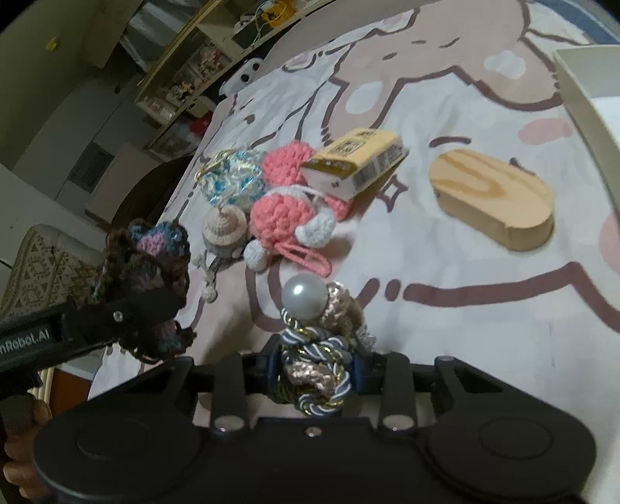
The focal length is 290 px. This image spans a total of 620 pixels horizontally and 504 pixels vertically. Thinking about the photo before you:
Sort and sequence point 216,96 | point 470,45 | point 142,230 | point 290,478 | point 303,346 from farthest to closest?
point 216,96 > point 470,45 > point 142,230 > point 303,346 > point 290,478

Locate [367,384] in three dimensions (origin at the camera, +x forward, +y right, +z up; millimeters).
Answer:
(93, 17, -40)

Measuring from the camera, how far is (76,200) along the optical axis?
62.09 inches

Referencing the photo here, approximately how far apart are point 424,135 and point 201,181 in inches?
9.94

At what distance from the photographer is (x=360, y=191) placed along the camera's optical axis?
0.763 feet

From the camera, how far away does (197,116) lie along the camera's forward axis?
4.420ft

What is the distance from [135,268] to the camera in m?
0.13

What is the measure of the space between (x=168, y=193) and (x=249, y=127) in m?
0.78

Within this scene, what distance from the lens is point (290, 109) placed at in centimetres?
39.3

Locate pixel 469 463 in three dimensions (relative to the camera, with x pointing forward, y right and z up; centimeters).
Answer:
(3.9, 2.8, -3.6)

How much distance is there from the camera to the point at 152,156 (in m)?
1.62

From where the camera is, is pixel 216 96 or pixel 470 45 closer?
pixel 470 45

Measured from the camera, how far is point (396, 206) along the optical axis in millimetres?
205

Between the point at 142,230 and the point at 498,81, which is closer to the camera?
the point at 142,230

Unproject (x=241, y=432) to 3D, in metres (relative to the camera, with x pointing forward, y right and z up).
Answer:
(0.052, -0.016, -0.035)

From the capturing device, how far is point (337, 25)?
1.686 ft

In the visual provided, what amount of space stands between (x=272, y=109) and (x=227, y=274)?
311mm

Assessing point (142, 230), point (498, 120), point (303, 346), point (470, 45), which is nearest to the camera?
point (303, 346)

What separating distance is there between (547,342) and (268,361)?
135mm

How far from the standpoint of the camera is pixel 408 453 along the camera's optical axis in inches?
1.83

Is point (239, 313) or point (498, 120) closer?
point (498, 120)

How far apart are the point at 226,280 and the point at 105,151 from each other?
236.7 cm

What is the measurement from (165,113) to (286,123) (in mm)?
1474
